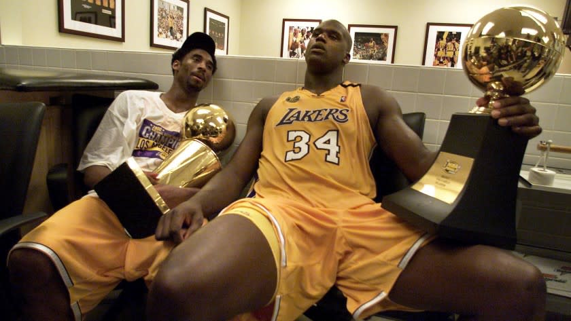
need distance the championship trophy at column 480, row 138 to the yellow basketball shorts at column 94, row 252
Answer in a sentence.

The actual distance between the championship trophy at column 480, row 138 and the yellow basketball shorts at column 94, row 252 is close to 116 cm.

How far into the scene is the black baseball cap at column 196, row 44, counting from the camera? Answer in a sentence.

The black baseball cap at column 196, row 44 lies at roughly 200 cm from the camera.

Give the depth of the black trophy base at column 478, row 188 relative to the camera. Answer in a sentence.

From the viewpoint of this photo, the black trophy base at column 478, row 188 is 111 cm away.

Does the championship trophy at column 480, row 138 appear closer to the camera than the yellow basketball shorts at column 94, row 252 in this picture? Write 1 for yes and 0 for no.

1

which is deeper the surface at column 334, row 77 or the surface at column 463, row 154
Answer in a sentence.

Of the surface at column 334, row 77 and the surface at column 463, row 154, the camera is farther from the surface at column 334, row 77.

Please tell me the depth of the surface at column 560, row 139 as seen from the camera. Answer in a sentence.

The surface at column 560, row 139 is at a depth of 185 cm.

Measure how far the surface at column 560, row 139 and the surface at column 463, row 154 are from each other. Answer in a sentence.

The surface at column 463, row 154 lies at a distance from the surface at column 560, row 139 of about 98 cm.

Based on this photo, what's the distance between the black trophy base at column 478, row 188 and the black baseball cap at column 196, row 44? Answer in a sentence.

The segment joining the black trophy base at column 478, row 188 and the black baseball cap at column 196, row 44 has a length of 139 cm.

